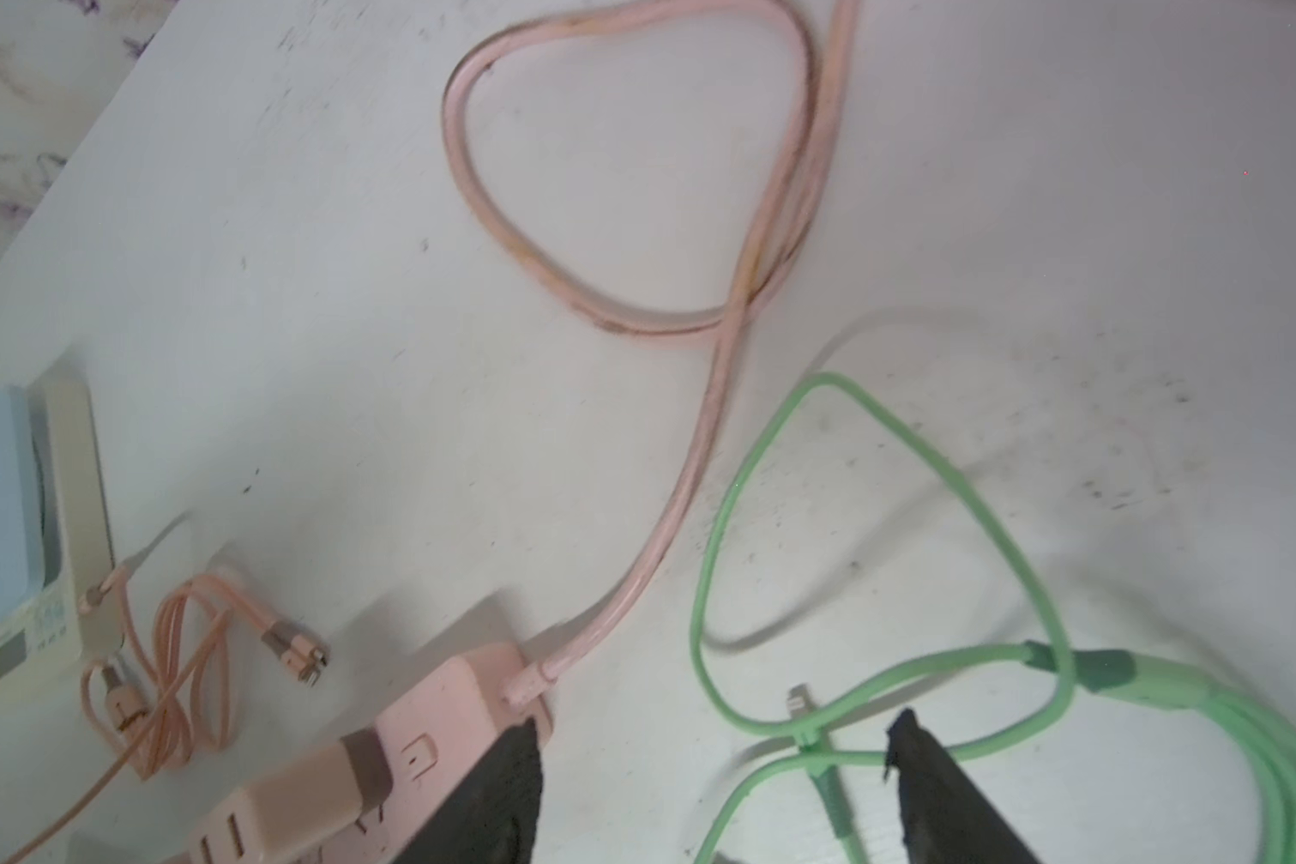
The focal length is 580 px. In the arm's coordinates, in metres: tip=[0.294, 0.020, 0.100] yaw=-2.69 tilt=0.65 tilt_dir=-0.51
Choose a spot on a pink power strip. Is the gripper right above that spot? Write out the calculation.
Pink power strip: at (443, 723)
Going straight down, the gripper lands at: (833, 622)
Offset right in the image ~ -0.140 m
Offset up in the image ~ -0.043 m
Image right, in the arm's axes = (cos(yaw), sin(yaw)) = (cos(-2.69), sin(-2.69)) = (-0.900, -0.436)
Image up, in the arm's axes = (-sin(yaw), cos(yaw)) = (0.436, -0.900)
Move = offset right * image right + offset up * image up = -0.140 * (-0.900, -0.436) + (-0.043) * (0.436, -0.900) = (0.107, 0.100) m
Goal = tip + move = (0.294, 0.020) + (0.107, 0.100) = (0.401, 0.120) m
Distance to move = sqrt(0.107**2 + 0.100**2) = 0.146 m
Lined up (within 0.02 m)? 0.146 >= 0.02, so no
